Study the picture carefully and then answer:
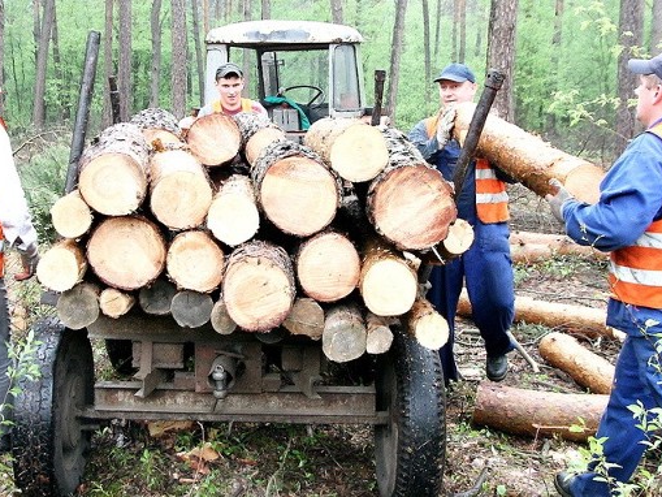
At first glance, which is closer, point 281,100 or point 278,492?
point 278,492

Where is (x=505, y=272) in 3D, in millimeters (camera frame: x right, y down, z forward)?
(1175, 162, 4571)

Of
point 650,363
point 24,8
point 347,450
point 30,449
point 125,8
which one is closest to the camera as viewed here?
point 650,363

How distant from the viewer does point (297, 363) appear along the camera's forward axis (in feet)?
11.2

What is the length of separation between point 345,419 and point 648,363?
1421 mm

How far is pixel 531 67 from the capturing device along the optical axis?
27.4 meters

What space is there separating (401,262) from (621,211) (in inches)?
37.6

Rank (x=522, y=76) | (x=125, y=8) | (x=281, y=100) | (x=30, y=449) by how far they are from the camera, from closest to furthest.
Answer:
(x=30, y=449), (x=281, y=100), (x=125, y=8), (x=522, y=76)

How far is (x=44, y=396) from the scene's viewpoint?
3.21 m

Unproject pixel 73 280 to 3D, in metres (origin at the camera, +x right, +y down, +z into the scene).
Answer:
(-1.10, 0.14, 2.85)

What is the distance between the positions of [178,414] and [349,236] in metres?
1.23

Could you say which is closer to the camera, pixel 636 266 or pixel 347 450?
pixel 636 266

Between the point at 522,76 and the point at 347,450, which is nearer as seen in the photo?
the point at 347,450

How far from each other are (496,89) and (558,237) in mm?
5989

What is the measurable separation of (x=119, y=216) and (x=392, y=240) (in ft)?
3.91

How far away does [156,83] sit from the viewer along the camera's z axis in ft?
79.2

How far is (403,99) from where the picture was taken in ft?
117

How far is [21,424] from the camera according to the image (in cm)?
320

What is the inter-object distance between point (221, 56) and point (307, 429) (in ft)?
16.2

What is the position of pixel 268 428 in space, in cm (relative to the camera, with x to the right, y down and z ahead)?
(-40, 115, 430)

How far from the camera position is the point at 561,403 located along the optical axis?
420 cm

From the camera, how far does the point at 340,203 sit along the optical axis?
2.98m

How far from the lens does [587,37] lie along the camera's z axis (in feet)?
85.5
